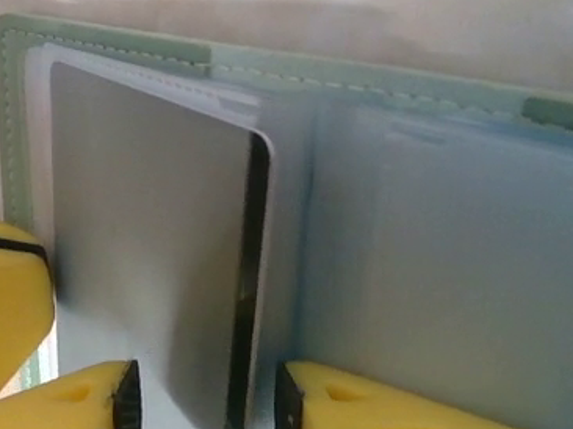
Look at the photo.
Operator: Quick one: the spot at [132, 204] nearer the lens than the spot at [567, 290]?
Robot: no
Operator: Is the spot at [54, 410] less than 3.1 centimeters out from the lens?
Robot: no
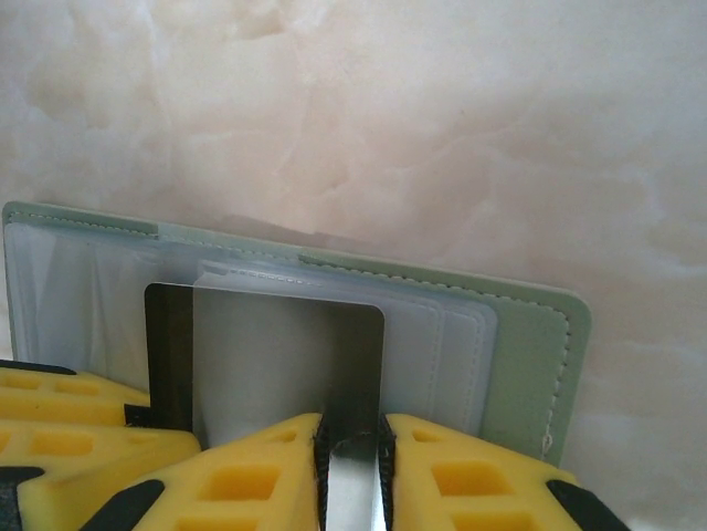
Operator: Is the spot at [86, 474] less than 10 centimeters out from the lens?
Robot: yes
